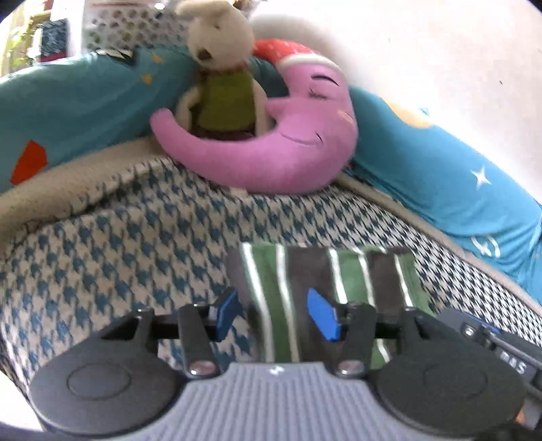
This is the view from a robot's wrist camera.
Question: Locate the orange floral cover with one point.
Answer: The camera can't see the orange floral cover from here.

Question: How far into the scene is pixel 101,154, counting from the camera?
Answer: Roughly 24.9 cm from the viewpoint.

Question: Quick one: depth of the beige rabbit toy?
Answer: Somewhere near 31.6 cm.

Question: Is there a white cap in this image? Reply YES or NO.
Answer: NO

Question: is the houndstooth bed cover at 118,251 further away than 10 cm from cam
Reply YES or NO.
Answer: YES

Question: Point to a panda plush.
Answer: There isn't a panda plush in this view.

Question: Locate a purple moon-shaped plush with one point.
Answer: 271,149

